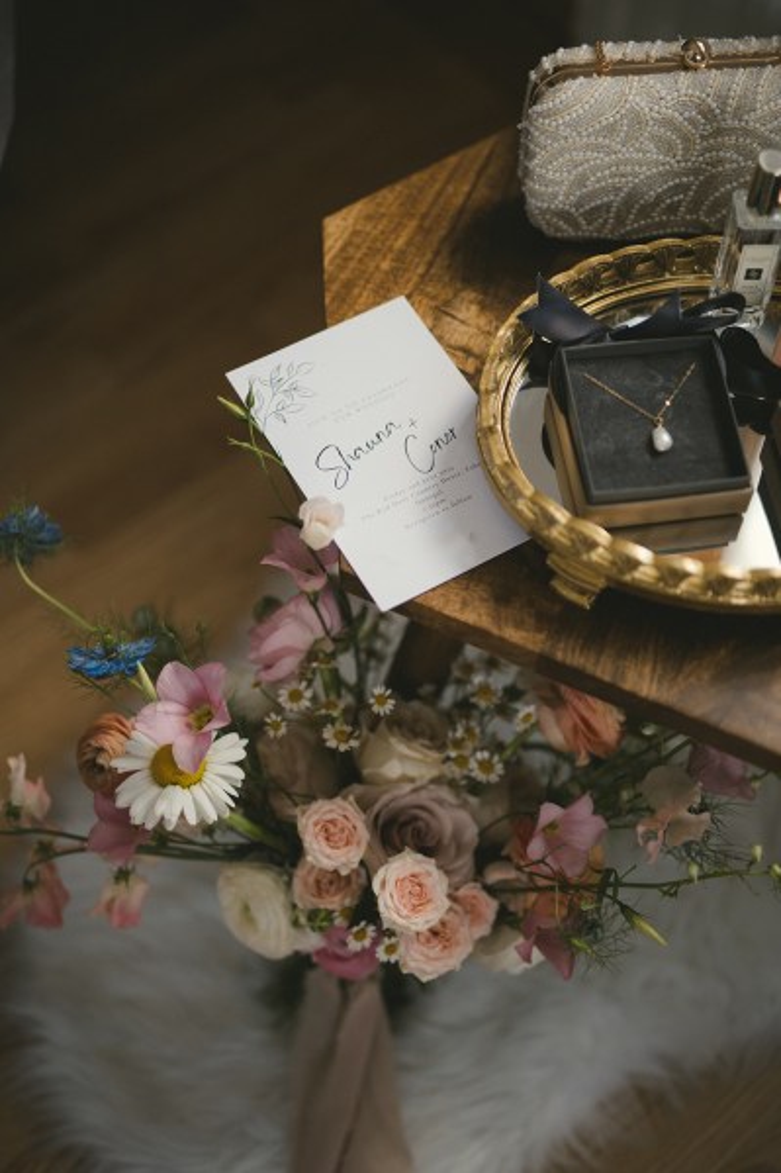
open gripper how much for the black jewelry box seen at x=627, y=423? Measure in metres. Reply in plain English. The black jewelry box seen at x=627, y=423 is roughly 0.107 m across.
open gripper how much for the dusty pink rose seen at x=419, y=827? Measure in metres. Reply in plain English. The dusty pink rose seen at x=419, y=827 is roughly 0.059 m across.
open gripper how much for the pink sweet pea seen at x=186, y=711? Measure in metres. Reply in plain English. The pink sweet pea seen at x=186, y=711 is roughly 0.041 m across.
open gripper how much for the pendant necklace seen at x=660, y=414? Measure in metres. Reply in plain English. The pendant necklace seen at x=660, y=414 is roughly 0.054 m across.
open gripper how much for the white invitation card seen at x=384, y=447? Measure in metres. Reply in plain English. The white invitation card seen at x=384, y=447 is roughly 0.104 m across.
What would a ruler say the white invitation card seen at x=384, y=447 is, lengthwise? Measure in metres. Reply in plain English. The object referred to as the white invitation card seen at x=384, y=447 is roughly 0.146 m long.
